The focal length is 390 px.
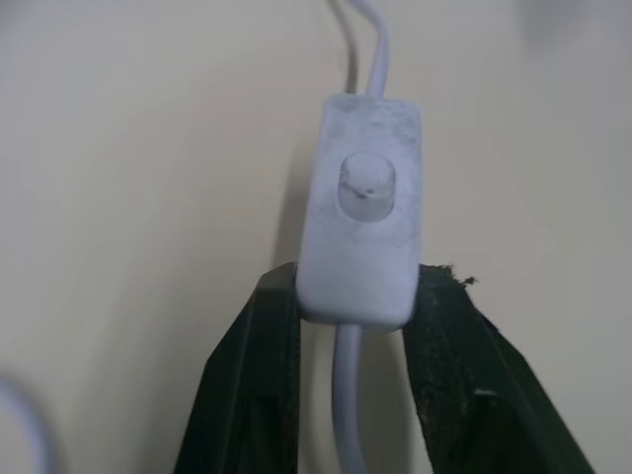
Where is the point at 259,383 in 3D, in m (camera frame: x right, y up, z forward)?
(-0.009, -0.023, 0.061)

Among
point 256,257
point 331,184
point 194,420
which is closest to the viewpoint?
point 194,420

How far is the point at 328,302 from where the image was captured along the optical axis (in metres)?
0.073

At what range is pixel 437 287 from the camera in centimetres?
7.6

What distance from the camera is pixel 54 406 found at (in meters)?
0.102

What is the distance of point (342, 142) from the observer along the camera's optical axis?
8.8 cm

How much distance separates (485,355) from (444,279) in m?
0.021

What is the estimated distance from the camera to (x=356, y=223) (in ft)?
0.259

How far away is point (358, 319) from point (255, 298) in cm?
2.0

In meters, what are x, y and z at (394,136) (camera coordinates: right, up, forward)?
(0.018, 0.023, 0.089)

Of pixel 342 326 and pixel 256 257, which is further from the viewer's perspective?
pixel 256 257

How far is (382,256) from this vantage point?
0.077m

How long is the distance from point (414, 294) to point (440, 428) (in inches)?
0.93

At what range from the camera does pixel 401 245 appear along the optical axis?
0.078 metres

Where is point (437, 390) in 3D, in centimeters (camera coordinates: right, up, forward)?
(2.1, -2.7, 6.8)

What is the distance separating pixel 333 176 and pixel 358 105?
0.071ft

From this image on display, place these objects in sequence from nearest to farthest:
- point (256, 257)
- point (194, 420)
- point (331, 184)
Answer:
1. point (194, 420)
2. point (331, 184)
3. point (256, 257)

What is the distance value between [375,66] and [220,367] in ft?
0.319

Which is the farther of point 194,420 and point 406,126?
point 406,126

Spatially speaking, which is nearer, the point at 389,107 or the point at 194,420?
the point at 194,420

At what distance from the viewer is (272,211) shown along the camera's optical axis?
134mm

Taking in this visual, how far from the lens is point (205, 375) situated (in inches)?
2.52
